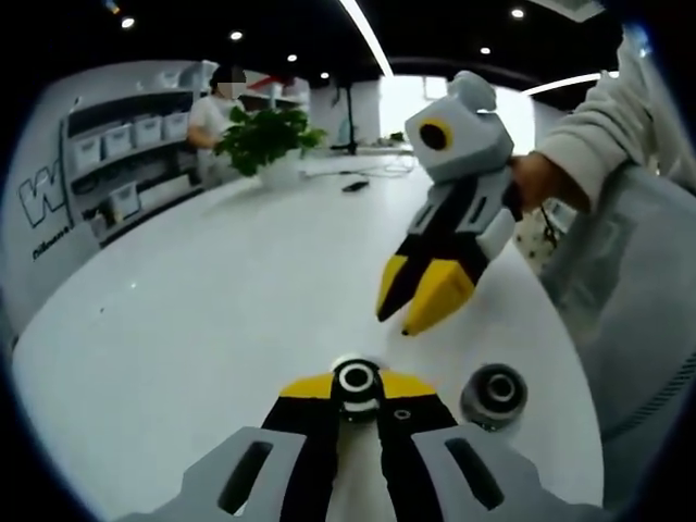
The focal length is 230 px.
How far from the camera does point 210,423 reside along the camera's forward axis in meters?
0.10

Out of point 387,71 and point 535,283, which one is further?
point 387,71

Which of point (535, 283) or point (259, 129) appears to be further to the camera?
point (259, 129)

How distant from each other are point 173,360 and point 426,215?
0.829 ft

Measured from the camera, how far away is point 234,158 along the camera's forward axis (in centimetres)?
60.0

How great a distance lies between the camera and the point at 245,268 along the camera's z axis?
0.897 feet

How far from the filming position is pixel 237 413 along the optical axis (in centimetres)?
11.4

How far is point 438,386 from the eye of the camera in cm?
13.0

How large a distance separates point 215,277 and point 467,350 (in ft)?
0.94

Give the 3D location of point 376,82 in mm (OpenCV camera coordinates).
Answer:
(499, -4050, 3854)

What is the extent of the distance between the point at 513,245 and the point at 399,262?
9.79 inches

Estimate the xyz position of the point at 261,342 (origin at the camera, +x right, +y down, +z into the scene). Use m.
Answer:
(-0.075, 0.061, 0.171)

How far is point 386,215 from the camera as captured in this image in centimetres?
40.8

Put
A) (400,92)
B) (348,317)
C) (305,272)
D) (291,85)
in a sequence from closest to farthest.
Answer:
(348,317)
(305,272)
(291,85)
(400,92)

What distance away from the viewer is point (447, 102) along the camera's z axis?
12.4 centimetres

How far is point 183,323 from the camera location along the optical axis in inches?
7.29

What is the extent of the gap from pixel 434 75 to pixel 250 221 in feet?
17.64

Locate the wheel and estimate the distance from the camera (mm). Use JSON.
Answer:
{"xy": [357, 381], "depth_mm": 124}
